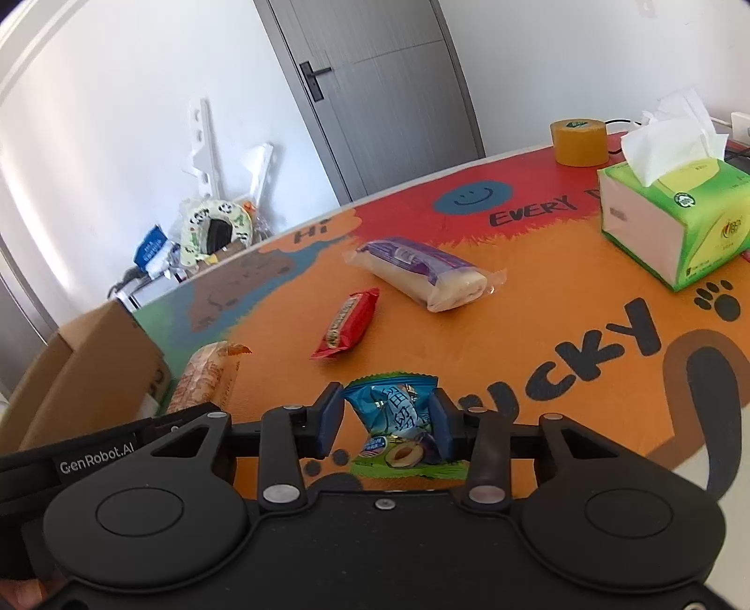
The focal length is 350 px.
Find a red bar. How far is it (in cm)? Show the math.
Position in the image: (348, 323)
Opposite edges: (334, 317), (364, 335)
Apparent size = √((364 - 334)² + (335 - 317)²) = 35 px
Real size ≈ 2.5 cm
Distance = focal length × real size / apparent size = 350 × 2.5 / 35 = 25.0 cm
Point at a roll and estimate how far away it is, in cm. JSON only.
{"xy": [424, 273], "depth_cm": 24.0}
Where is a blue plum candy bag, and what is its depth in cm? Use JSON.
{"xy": [397, 422], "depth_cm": 12.6}
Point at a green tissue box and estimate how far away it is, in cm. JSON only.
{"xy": [675, 220], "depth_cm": 15.3}
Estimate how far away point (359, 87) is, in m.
1.54
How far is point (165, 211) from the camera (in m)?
1.72
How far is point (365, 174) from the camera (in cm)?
181.2
